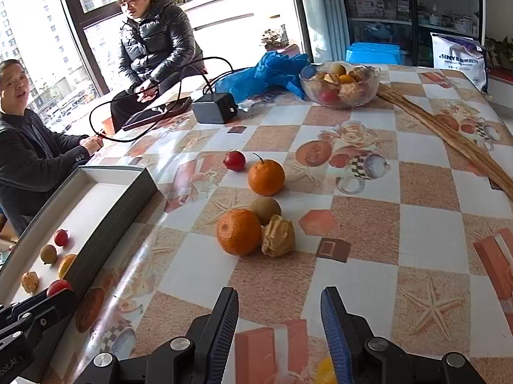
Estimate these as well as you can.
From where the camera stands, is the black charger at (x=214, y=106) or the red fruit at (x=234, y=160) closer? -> The red fruit
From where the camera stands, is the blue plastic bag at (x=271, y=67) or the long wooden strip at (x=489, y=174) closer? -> The long wooden strip
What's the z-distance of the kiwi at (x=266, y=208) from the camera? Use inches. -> Roughly 8.5 in
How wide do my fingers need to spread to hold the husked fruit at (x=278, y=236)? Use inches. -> Roughly 1.0 in
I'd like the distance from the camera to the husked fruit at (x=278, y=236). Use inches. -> Roughly 7.6 in
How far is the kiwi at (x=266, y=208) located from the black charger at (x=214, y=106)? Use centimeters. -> Roughly 24.0 cm
